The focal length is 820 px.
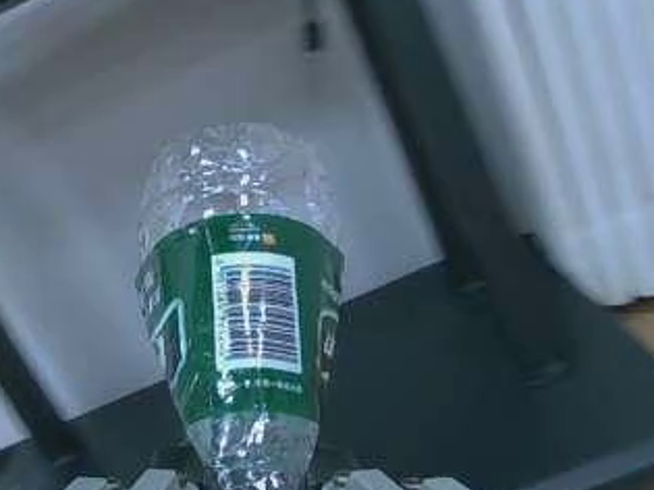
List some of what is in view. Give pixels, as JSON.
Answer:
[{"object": "green label", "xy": [239, 318]}]

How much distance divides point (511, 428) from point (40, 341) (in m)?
0.614

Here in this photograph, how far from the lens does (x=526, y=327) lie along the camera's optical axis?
73.9 centimetres

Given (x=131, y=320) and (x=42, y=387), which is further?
(x=131, y=320)

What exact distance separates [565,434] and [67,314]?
2.040 feet

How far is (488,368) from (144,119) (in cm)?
47.4

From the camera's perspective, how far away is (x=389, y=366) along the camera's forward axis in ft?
2.835

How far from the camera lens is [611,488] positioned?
64.0 centimetres

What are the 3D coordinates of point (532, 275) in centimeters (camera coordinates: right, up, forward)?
(17.4, -2.7, 72.9)

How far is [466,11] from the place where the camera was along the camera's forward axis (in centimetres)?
82.6

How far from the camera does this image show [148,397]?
99.4 centimetres

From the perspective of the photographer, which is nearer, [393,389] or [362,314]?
[393,389]

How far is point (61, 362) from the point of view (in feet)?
3.401

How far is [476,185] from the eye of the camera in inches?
27.96

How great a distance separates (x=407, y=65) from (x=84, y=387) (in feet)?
2.074

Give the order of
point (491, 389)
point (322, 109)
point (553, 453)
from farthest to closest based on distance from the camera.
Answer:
point (322, 109)
point (491, 389)
point (553, 453)

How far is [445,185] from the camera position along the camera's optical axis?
0.706 m

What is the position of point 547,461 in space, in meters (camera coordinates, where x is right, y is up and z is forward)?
(0.173, -0.173, 0.668)
